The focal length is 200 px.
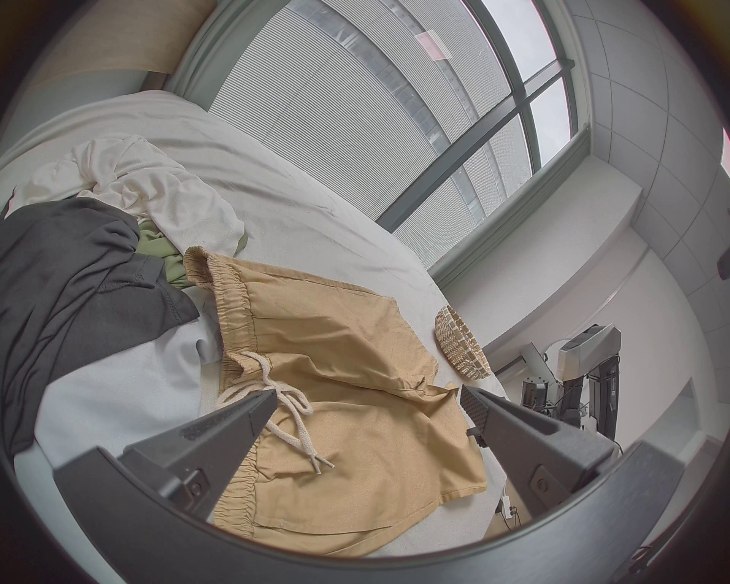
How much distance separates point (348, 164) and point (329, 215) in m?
0.695

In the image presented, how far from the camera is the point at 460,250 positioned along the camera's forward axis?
1.670 metres

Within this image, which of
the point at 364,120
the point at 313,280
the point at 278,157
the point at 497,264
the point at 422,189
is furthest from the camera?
the point at 497,264

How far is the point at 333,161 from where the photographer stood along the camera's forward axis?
104.3 centimetres

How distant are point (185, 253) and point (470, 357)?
61.8cm

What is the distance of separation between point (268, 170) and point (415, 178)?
1.115m

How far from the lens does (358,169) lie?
113.4 cm

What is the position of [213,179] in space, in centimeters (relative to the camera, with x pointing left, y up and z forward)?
(30.0, 22.2, 29.6)

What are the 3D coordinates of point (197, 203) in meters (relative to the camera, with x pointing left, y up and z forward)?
(0.223, 0.117, 0.199)

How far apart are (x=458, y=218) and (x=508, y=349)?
164.0 cm

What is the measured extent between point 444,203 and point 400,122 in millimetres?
704

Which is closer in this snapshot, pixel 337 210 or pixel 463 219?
pixel 337 210

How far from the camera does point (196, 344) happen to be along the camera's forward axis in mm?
128

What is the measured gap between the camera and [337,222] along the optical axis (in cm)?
65.5

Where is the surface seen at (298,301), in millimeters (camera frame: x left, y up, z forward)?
(65, -10, 188)

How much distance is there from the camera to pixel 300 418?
154mm

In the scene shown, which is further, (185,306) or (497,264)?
(497,264)

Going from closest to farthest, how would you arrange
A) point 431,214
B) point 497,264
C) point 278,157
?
1. point 278,157
2. point 431,214
3. point 497,264

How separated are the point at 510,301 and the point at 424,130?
1.631 meters

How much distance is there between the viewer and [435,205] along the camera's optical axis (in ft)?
4.658

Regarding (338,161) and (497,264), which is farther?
(497,264)

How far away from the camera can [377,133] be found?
38.94 inches

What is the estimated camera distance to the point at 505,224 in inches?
61.62
